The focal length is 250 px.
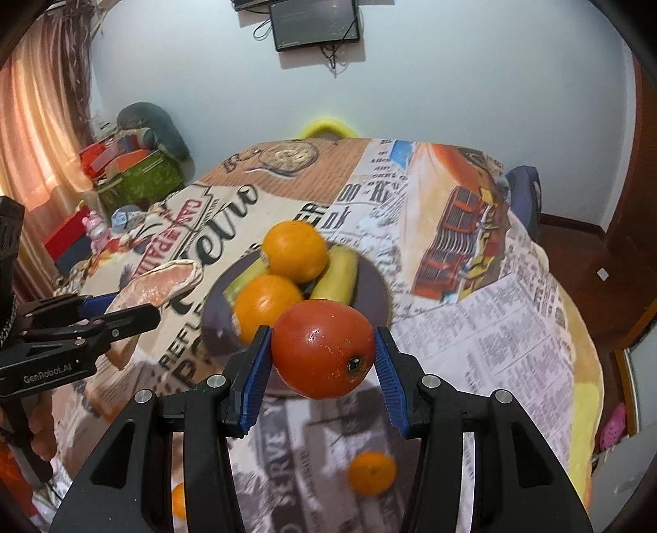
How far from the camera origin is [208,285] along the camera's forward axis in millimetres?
301

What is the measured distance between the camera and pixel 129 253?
339 mm

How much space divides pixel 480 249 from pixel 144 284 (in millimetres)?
371

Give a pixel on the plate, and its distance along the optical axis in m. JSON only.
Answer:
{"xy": [374, 295], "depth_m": 0.248}

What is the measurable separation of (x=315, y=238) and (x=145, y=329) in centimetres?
16.6

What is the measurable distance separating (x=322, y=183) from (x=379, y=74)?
36.29 inches

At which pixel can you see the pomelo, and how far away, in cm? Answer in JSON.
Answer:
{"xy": [160, 283], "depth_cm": 15.9}

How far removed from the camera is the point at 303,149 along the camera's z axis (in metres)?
0.54

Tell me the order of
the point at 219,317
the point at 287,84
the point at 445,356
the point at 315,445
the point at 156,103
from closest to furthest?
1. the point at 315,445
2. the point at 445,356
3. the point at 219,317
4. the point at 287,84
5. the point at 156,103

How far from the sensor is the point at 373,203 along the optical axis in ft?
1.25

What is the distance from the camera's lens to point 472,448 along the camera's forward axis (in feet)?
0.44

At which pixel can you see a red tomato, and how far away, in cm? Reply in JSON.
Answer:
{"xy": [325, 348], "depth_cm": 9.6}

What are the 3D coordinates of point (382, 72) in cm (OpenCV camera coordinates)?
(28.9, -93.1, 89.4)

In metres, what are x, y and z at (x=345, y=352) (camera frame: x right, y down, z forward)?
(0.010, 0.032, 0.097)

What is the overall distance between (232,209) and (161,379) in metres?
0.29

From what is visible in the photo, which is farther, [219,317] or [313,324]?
[219,317]

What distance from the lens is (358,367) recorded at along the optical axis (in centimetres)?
10.1

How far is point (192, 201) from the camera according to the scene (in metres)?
0.45

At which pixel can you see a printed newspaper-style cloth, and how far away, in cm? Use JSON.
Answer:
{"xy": [493, 320], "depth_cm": 21.4}

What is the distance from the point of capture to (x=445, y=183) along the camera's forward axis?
0.38 metres

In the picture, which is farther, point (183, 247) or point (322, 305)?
point (183, 247)
